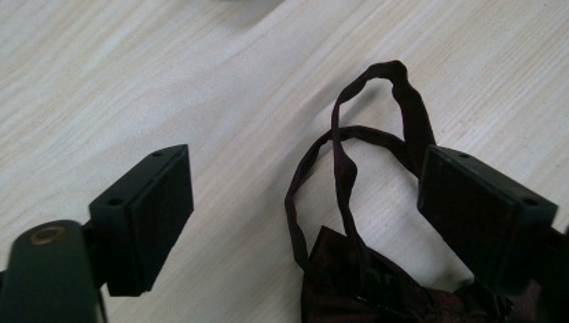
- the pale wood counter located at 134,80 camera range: 0.14 m
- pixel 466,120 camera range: 0.15 m
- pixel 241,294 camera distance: 0.14 m
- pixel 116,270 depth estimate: 0.07 m
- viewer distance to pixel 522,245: 0.07 m
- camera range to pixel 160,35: 0.15 m
